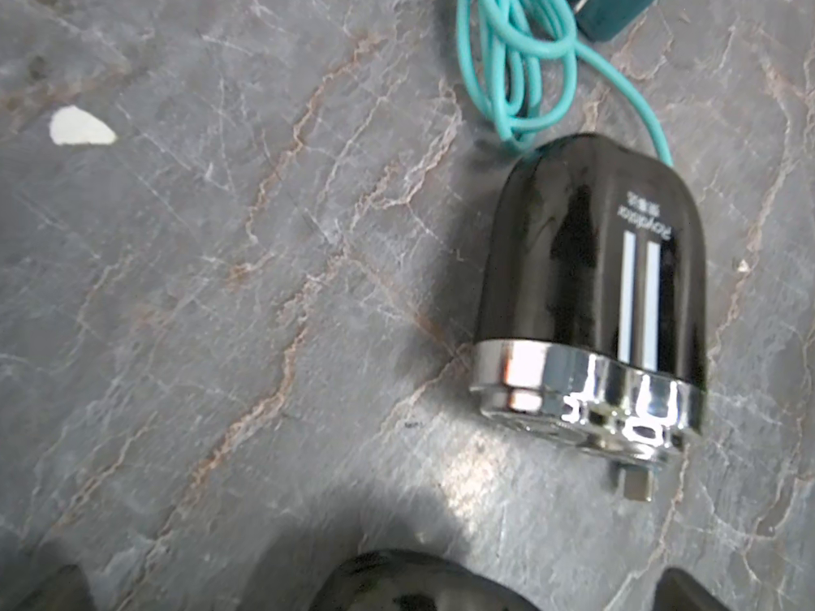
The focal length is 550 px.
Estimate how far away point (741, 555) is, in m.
0.156
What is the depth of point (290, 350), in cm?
12.4
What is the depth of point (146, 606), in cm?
10.5
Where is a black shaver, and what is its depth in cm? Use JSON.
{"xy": [587, 373], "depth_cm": 11.1}
